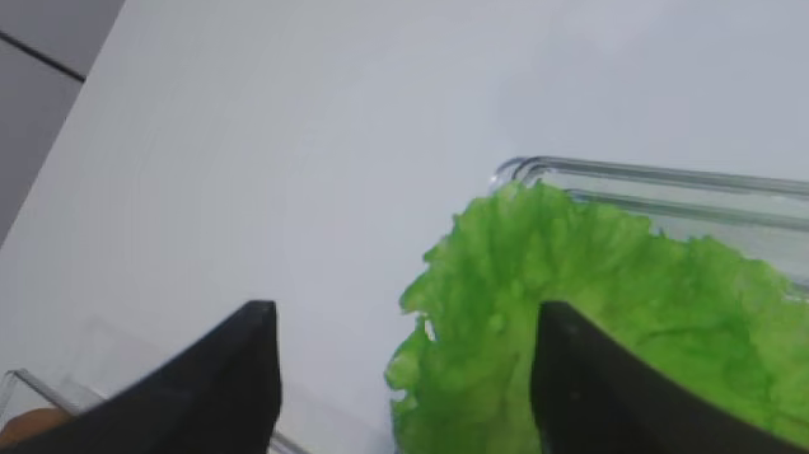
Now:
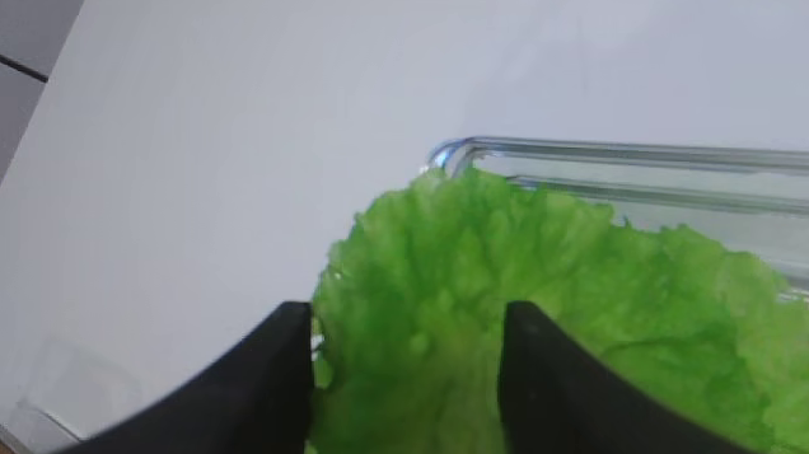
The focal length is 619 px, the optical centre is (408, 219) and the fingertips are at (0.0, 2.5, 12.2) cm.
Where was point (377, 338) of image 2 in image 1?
[467, 315]
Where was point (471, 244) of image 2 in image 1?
[537, 244]
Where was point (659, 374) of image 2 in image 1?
[685, 356]
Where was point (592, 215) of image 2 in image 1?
[633, 225]
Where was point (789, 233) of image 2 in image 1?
[794, 246]
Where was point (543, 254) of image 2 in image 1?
[593, 256]
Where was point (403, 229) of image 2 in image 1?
[488, 229]
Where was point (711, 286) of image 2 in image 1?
[730, 287]
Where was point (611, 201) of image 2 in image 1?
[649, 214]
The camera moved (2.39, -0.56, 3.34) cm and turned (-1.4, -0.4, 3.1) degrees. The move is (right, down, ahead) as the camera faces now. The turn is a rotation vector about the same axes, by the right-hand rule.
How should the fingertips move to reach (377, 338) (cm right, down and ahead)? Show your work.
Match in image 1: (467, 315)
Lens distortion: small
Without the rotation = (467, 315) rotated by (1.4, 0.4, -3.1) degrees = (476, 296)
Parallax in x = 476 - 377 = 99 px
Pixels from centre = 476 - 408 = 68 px
Depth = (focal length * move right - pixels from centre * move ahead) / parallax = (619 * 2.39 - 68 * 3.34) / 99 = (1479.41 - 227.12) / 99 = 1252.29 / 99 = 12.6 cm
Right of the camera = (x - centre x) * depth / focal length = (377 - 408) * 12.6 / 619 = -0.6 cm
Down from the camera = (y - centre y) * depth / focal length = (338 - 219) * 12.6 / 619 = 2.4 cm
Offset = (right, down, depth) - fingertips = (-0.6, 2.4, 12.6) - (0.0, 2.5, 12.2) = (-0.6, -0.1, 0.4) cm
Would the fingertips close on that exact spot? yes
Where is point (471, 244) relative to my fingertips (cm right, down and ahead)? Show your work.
Match in image 1: (537, 244)
Lens distortion: small
Without the rotation = (537, 244) rotated by (1.4, 0.4, -3.1) degrees = (542, 222)
Parallax in x = 542 - 471 = 71 px
Pixels from centre = 542 - 408 = 134 px
Depth = (focal length * move right - pixels from centre * move ahead) / parallax = (619 * 2.39 - 134 * 3.34) / 71 = (1479.41 - 447.56) / 71 = 1031.85 / 71 = 14.5 cm
Right of the camera = (x - centre x) * depth / focal length = (471 - 408) * 14.5 / 619 = 1.5 cm
Down from the camera = (y - centre y) * depth / focal length = (244 - 219) * 14.5 / 619 = 0.6 cm
Offset = (right, down, depth) - fingertips = (1.5, 0.6, 14.5) - (0.0, 2.5, 12.2) = (1.5, -1.9, 2.3) cm
Would the fingertips close on that exact spot? no
